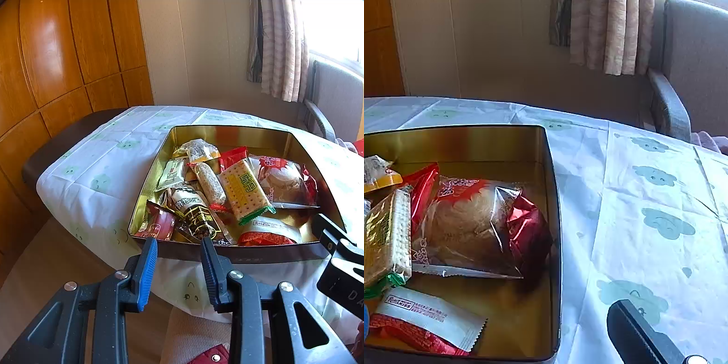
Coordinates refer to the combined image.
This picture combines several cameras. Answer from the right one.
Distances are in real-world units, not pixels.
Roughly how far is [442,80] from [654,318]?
167.3 cm

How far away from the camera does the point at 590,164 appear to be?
1.250 ft

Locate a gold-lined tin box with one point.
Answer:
(549, 244)

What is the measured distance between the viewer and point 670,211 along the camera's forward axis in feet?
1.059

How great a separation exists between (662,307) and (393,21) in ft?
6.168

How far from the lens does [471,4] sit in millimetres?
1254

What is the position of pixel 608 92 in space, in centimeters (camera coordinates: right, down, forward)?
(31.9, -43.6, 133.5)

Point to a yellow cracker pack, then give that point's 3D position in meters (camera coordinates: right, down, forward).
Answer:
(386, 238), at (-0.115, 0.040, 0.182)

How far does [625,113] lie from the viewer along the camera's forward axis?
1366mm

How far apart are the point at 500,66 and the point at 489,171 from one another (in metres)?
1.235

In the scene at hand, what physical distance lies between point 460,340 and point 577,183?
0.750ft

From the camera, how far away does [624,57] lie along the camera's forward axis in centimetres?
101.3

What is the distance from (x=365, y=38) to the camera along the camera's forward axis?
1.204 metres

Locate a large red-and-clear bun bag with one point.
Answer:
[480,224]

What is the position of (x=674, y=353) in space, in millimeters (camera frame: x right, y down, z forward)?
(40, 46, 66)

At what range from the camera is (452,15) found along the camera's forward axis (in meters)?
1.309

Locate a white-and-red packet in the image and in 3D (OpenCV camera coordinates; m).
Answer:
(423, 321), at (-0.078, 0.092, 0.160)

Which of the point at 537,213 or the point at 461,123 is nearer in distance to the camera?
the point at 537,213

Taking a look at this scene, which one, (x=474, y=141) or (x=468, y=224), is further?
(x=474, y=141)

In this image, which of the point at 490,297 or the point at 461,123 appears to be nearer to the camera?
the point at 490,297

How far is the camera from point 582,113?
1432 millimetres
